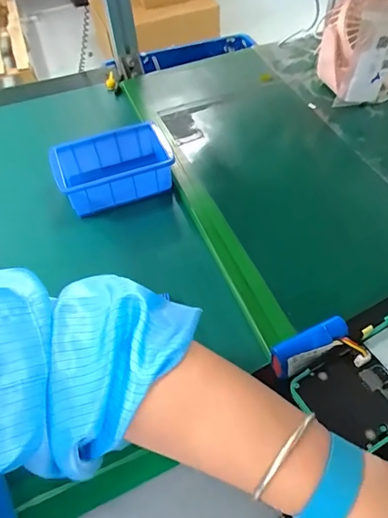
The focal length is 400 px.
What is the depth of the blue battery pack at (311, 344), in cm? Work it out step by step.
Edges: (272, 368), (347, 325)
True size ≈ 7.1 cm
Size in pixels = √((347 - 272)² + (368 - 325)²) = 86 px
Depth = focal length × true size / size in pixels = 400 × 7.1 / 86 = 33.0 cm
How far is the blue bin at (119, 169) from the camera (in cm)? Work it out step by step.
Edges: (56, 185), (172, 150)
True size ≈ 15.7 cm
Size in pixels = √((172 - 56)² + (185 - 150)²) = 121 px
Depth = focal length × true size / size in pixels = 400 × 15.7 / 121 = 51.9 cm
